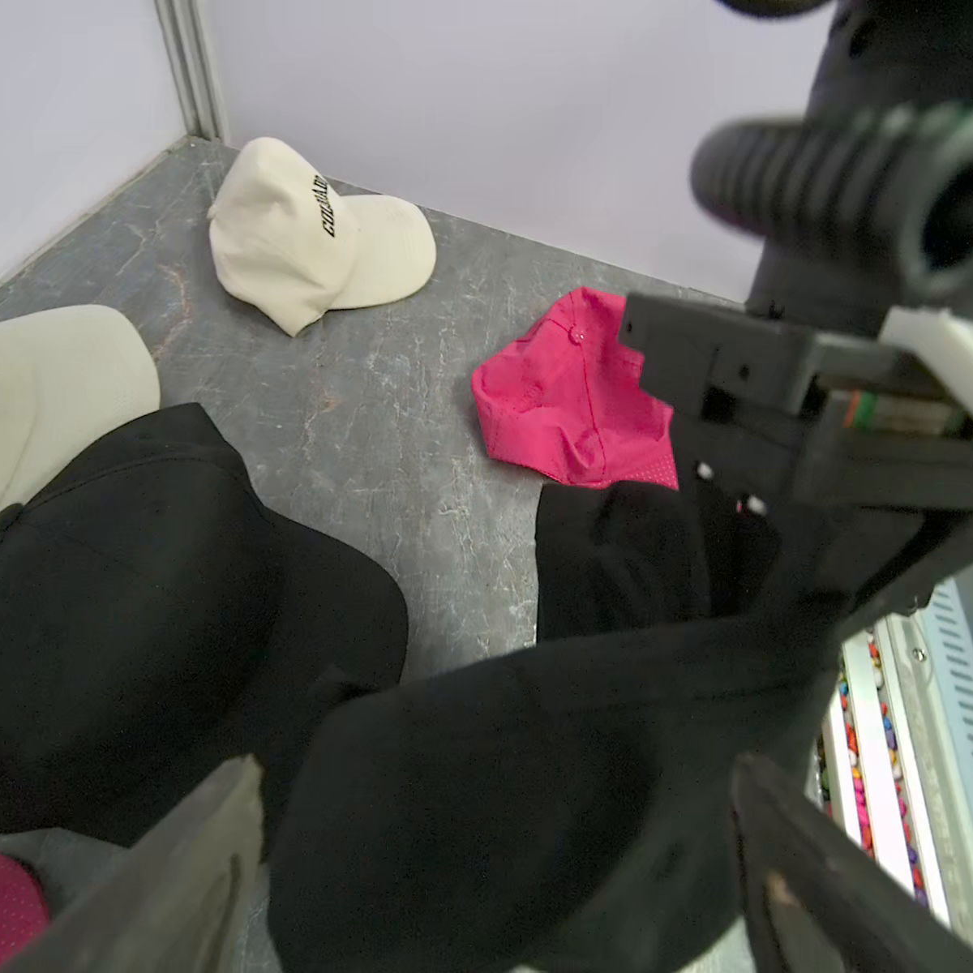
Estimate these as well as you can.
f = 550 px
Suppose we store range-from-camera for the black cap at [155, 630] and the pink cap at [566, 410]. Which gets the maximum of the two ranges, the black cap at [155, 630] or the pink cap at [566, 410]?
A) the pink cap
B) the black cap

A

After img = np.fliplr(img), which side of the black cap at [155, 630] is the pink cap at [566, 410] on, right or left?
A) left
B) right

A

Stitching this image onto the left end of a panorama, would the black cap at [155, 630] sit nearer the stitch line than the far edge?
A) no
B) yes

A

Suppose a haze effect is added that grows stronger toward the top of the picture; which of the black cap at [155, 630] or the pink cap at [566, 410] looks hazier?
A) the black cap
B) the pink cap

B

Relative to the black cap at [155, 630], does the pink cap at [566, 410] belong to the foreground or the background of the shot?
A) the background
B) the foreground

A

